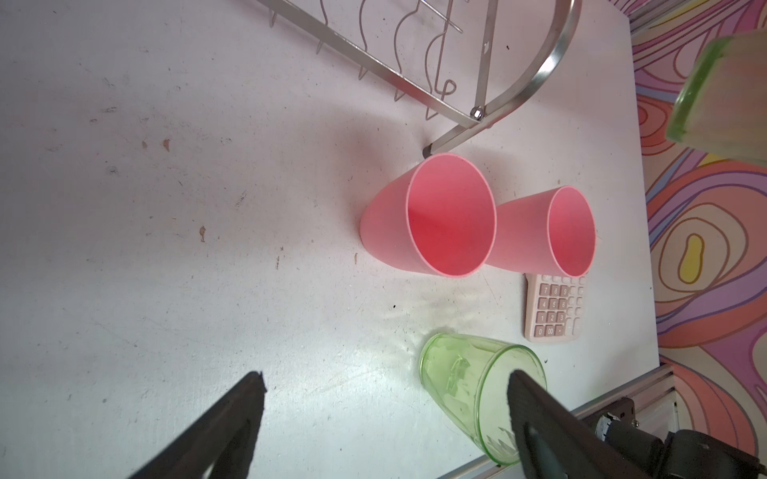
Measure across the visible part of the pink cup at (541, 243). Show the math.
Real size ~ 7.2 cm
Endpoints: (539, 273), (546, 191)
Apparent size = sqrt((546 - 539)**2 + (273 - 191)**2) = 82 px
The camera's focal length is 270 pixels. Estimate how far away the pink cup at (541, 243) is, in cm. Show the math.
Distance = focal length * real size / apparent size = 270 * 7.2 / 82 = 23.7 cm
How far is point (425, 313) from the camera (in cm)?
28.7
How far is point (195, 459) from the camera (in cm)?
6.3
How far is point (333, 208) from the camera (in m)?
0.248
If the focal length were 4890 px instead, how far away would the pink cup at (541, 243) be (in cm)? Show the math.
Distance = focal length * real size / apparent size = 4890 * 7.2 / 82 = 429.4 cm
